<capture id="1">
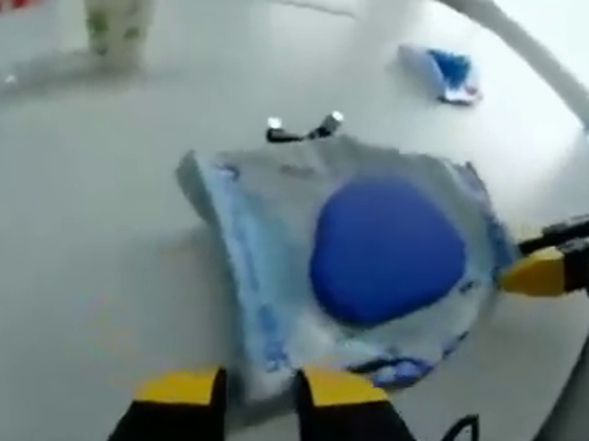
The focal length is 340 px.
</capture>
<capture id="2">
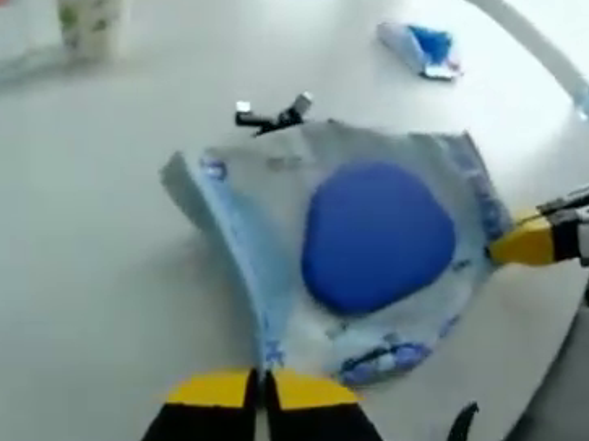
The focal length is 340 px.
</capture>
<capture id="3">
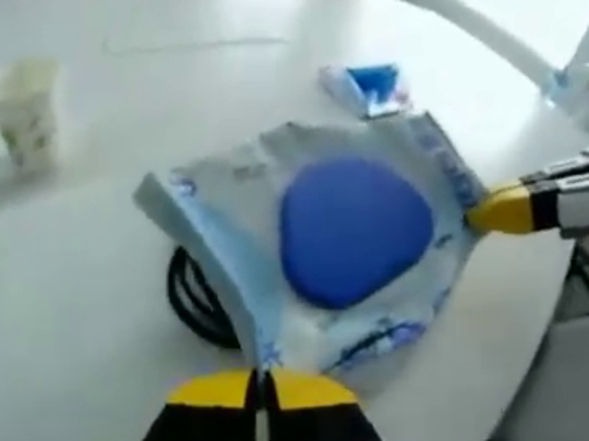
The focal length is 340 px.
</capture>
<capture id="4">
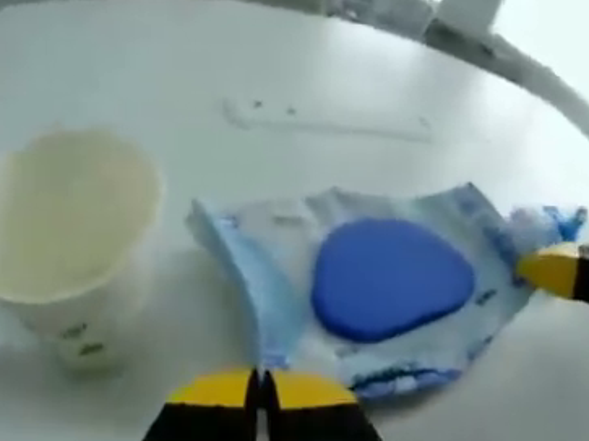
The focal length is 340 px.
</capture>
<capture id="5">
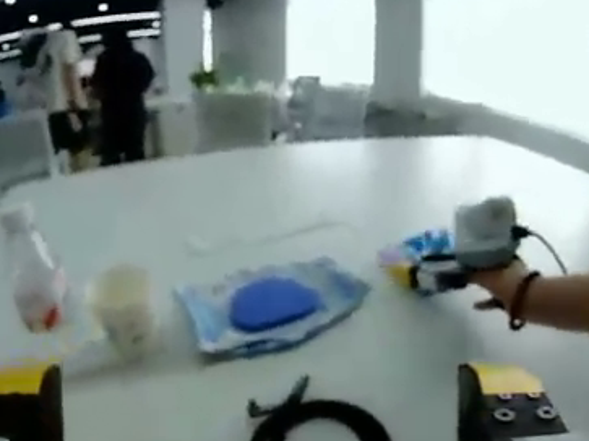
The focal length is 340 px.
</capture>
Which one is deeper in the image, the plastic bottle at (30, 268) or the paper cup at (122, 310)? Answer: the paper cup
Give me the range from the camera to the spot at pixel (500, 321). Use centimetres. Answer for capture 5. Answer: 37.3 cm
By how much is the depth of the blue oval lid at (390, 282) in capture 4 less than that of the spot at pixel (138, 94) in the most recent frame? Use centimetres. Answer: 210.0 cm
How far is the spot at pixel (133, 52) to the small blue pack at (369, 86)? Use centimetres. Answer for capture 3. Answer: 32.4 cm
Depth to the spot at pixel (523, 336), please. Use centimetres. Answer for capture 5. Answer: 34.5 cm
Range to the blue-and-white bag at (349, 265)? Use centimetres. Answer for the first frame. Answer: 15.4 cm
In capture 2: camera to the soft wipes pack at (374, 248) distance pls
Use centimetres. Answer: 16.8 cm
